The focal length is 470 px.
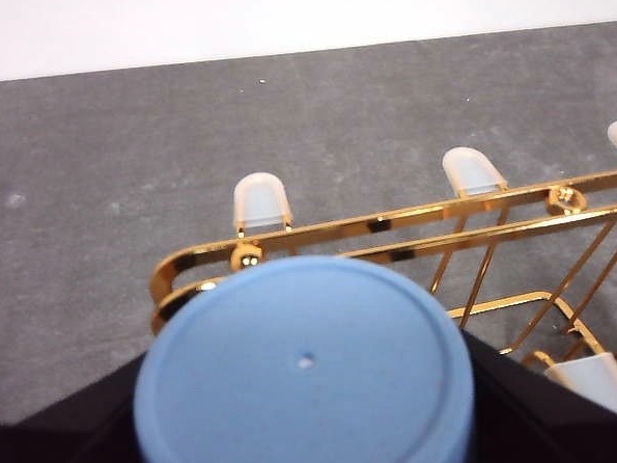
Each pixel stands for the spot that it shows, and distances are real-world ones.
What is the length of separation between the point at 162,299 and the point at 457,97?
1.444 ft

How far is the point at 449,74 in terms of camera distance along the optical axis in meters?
0.522

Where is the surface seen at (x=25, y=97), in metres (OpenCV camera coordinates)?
(-0.292, -0.139, 0.496)

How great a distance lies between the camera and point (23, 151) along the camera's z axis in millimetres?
437

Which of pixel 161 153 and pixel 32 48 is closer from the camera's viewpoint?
pixel 161 153

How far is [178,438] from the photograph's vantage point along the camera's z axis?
0.236 feet

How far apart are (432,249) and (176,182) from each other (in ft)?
1.026

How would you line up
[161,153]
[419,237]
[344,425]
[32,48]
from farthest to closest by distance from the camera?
[32,48] → [161,153] → [419,237] → [344,425]

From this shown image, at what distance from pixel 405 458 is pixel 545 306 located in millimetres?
241

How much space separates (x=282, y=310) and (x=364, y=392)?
2.2 cm

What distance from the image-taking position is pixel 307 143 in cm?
44.2

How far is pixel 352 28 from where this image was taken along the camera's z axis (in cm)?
54.7

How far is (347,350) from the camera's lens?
0.269ft

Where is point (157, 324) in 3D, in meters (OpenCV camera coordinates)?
(-0.040, 0.024, 0.124)

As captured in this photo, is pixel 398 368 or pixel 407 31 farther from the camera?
pixel 407 31

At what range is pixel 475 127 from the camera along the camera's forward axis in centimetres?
45.6

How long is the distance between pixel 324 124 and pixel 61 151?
24.3 cm

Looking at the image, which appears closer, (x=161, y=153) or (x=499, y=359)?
(x=499, y=359)

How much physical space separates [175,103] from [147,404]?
1.488ft

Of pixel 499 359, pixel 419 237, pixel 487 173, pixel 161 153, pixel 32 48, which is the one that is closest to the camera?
pixel 499 359

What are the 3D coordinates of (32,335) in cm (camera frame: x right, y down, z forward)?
(-17.6, 6.7, 30.6)

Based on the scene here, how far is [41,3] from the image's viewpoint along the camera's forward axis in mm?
461

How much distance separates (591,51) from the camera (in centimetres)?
55.7
